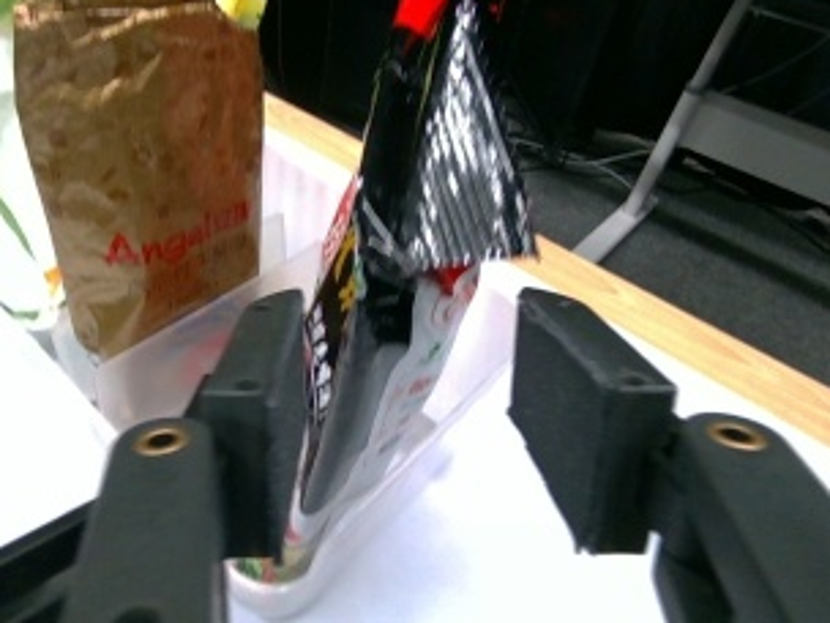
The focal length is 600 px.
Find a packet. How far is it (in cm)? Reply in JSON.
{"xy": [137, 61], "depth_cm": 18.0}
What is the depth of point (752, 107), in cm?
143.0
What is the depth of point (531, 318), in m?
0.09
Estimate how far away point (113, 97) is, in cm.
18.1
